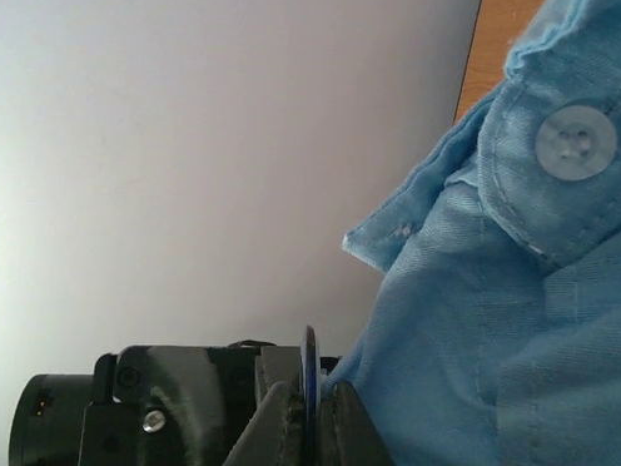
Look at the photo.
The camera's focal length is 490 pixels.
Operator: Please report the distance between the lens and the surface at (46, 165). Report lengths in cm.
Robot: about 55.6 centimetres
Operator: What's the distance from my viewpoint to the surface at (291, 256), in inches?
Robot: about 25.7 inches
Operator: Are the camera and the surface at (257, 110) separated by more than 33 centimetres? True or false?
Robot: true
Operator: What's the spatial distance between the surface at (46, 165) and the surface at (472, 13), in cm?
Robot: about 53.1 centimetres
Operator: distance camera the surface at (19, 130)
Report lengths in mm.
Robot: about 538 millimetres
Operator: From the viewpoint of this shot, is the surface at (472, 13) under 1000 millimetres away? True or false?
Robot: true
